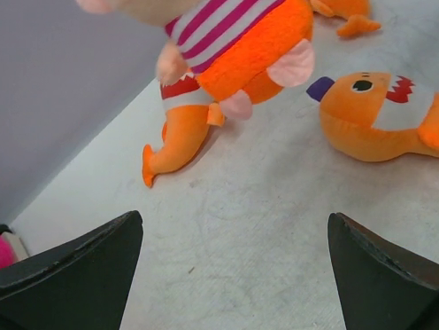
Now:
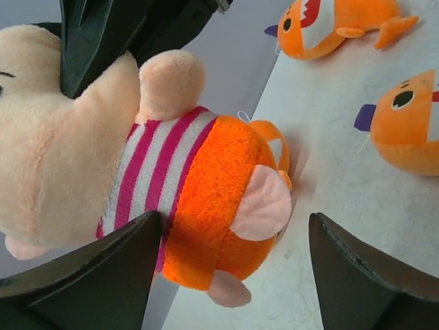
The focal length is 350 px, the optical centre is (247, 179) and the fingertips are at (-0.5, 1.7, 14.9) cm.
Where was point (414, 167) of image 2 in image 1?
[344, 145]
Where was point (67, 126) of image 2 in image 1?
out of view
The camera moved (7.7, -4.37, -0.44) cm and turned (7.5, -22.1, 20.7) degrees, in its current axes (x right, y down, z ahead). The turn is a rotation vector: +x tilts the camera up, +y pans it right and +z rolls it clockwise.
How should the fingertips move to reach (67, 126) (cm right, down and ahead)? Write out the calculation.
Match in image 1: out of view, so can't triangulate
Estimated depth ≈ 14.1 cm
Right of the camera = (x - centre x) * depth / focal length = (67 - 247) * 14.1 / 350 = -7.3 cm
Down from the camera = (y - centre y) * depth / focal length = (126 - 179) * 14.1 / 350 = -2.1 cm
Offset = (right, down, depth) - fingertips = (-7.3, -2.1, 14.1) - (-0.5, 1.7, 14.9) = (-6.8, -3.8, -0.8) cm
Between the fingers? no
